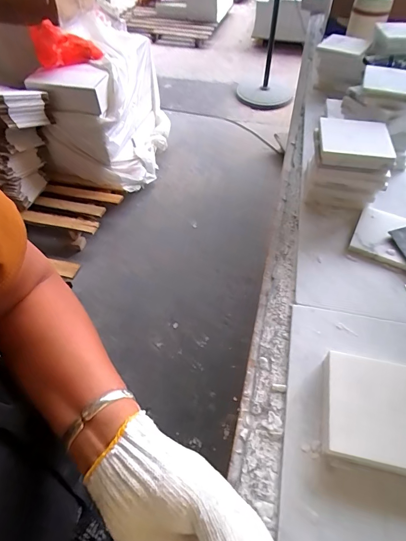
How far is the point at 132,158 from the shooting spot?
6.127 ft

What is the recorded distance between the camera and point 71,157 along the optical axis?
1701 mm

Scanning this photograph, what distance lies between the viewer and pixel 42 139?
1634 mm

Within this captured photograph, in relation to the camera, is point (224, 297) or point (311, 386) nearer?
point (311, 386)

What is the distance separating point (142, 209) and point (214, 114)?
0.933 metres

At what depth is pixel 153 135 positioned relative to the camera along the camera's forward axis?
197.8cm

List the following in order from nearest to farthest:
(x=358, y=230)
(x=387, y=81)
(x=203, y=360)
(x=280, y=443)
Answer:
(x=280, y=443), (x=358, y=230), (x=387, y=81), (x=203, y=360)

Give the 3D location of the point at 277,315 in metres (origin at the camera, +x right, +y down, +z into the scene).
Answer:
(0.095, 0.057, 0.446)

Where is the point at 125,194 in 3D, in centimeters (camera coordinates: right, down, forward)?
(-38.0, -37.2, 172.2)

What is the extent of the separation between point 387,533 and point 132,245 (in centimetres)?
152.2

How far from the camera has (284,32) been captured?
206.3 cm

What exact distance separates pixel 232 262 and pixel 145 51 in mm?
1136

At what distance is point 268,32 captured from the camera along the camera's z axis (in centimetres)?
223.6

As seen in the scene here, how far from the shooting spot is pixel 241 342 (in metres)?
1.309

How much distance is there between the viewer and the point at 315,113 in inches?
32.33

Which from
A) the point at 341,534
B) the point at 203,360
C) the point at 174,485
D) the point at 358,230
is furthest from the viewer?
the point at 203,360

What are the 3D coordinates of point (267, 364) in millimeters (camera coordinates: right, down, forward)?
(74, 108, 403)

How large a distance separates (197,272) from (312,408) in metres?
1.243

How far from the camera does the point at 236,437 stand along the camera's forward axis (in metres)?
0.360

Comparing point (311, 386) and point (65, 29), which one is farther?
point (65, 29)

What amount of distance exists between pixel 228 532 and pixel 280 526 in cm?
11.2

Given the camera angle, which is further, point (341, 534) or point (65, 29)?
point (65, 29)

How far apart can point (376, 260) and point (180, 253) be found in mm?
1216
